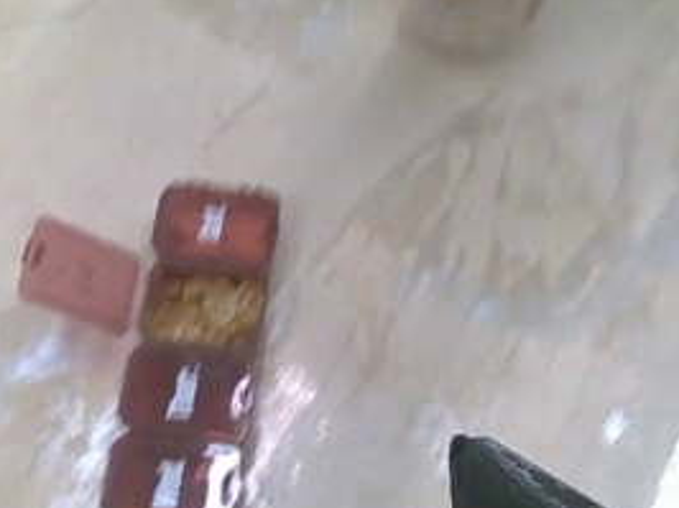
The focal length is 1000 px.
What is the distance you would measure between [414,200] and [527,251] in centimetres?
4.1

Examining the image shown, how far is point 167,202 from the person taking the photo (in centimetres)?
32.2

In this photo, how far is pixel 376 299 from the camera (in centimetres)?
33.6

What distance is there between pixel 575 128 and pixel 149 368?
6.90 inches

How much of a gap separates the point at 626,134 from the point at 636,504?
13.1 cm

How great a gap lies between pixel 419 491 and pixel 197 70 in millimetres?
173

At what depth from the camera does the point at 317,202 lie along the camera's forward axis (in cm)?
35.0

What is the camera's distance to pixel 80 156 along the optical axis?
354mm

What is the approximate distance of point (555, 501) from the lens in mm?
112

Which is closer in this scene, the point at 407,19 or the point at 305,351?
the point at 305,351

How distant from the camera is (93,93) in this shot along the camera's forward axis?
366mm

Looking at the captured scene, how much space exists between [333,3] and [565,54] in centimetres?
8.8

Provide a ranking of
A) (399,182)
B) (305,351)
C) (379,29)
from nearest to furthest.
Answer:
(305,351) → (399,182) → (379,29)

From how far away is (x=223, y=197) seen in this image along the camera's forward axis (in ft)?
1.061

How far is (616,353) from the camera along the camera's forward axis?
1.089ft

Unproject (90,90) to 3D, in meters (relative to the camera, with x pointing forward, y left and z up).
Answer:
(0.366, 0.093, 0.061)

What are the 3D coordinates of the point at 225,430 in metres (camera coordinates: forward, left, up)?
(0.292, 0.034, -0.052)

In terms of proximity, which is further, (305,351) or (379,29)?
(379,29)

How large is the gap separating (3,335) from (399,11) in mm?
190

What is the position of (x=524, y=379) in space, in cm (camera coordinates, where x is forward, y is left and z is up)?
(32.6, -5.8, -4.0)

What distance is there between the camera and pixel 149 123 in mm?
361

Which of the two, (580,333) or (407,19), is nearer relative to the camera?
(580,333)

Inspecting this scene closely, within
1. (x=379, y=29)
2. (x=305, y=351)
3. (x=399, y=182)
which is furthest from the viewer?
(x=379, y=29)
